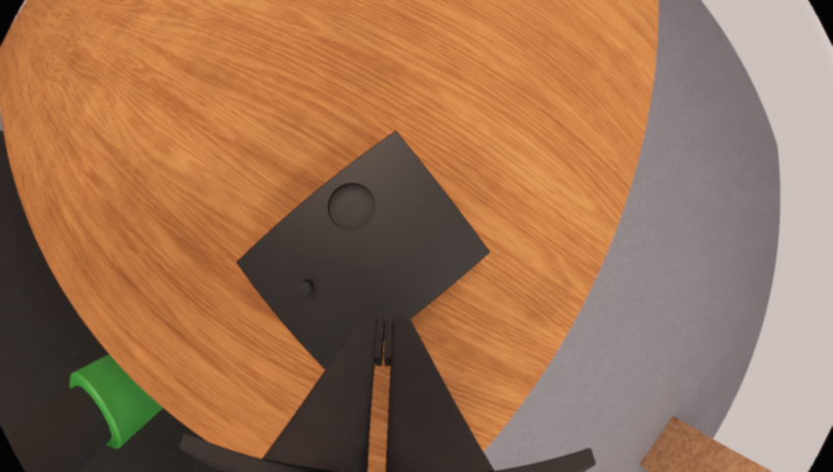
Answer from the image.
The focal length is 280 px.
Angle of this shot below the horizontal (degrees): 82°
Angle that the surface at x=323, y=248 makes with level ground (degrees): 0°
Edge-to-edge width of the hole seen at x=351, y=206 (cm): 2.3 centimetres
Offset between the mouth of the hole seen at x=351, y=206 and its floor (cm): 0.5 centimetres
